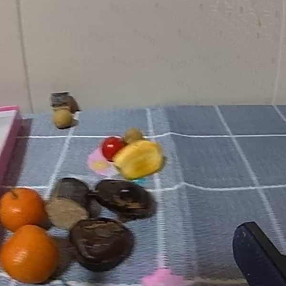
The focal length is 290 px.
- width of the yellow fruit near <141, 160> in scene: 5 cm
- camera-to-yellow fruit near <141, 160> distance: 29 cm
